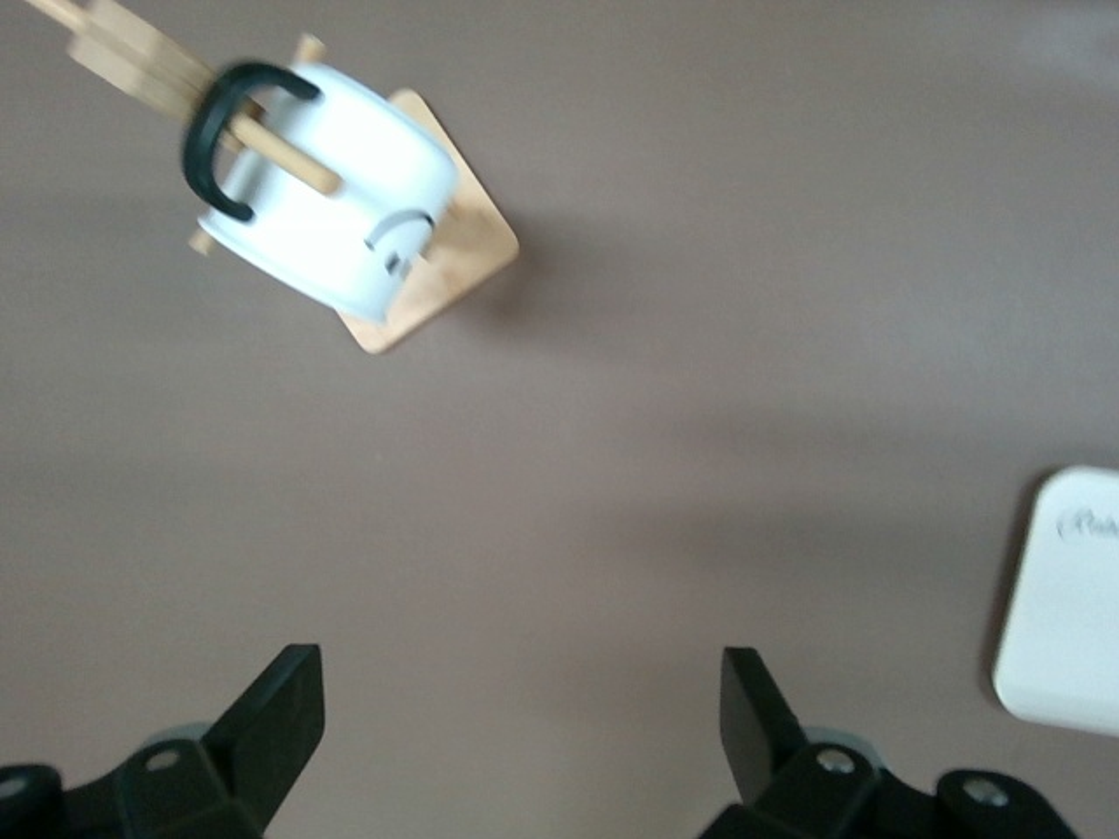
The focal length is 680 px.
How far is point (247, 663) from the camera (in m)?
0.620
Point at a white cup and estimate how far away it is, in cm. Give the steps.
Position in the image: (343, 245)
Edges: (284, 282), (389, 103)
Size in pixels = √((389 - 284)² + (282 - 103)²) = 208 px
Actual size ≈ 8.9 cm
Distance = focal length × actual size / size in pixels = 680 × 8.9 / 208 = 29.1 cm
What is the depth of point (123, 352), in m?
0.595
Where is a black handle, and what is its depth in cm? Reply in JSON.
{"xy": [242, 77], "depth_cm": 25.4}
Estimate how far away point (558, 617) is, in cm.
60.3
